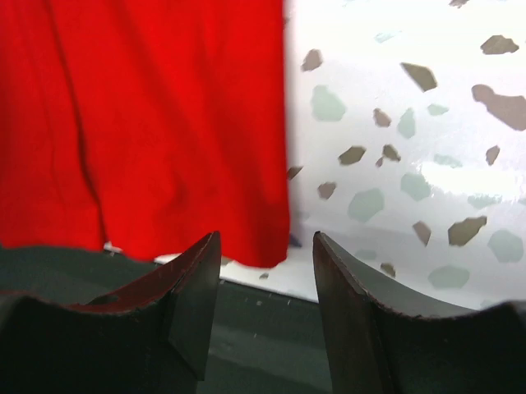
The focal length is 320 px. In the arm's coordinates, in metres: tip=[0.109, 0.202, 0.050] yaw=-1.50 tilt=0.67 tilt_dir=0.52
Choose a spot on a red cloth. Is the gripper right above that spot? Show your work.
Red cloth: pixel (143, 111)
Going straight down, the gripper lands at: (291, 214)
Error right in the picture ≈ -0.090 m
Error up in the picture ≈ 0.059 m
Picture right, in the arm's axes = (cos(yaw), sin(yaw)) = (cos(-1.50), sin(-1.50)) = (0.071, -0.997)
Picture up, in the arm's axes = (-sin(yaw), cos(yaw)) = (0.997, 0.071)
Move = error right · picture right + error up · picture up = -0.090 · (0.071, -0.997) + 0.059 · (0.997, 0.071) = (0.052, 0.094) m
Goal = tip + move = (0.109, 0.202) + (0.052, 0.094) = (0.161, 0.296) m
Distance to move = √(0.052² + 0.094²) = 0.107 m
Lined up (within 0.02 m)? 0.107 ≥ 0.02, so no
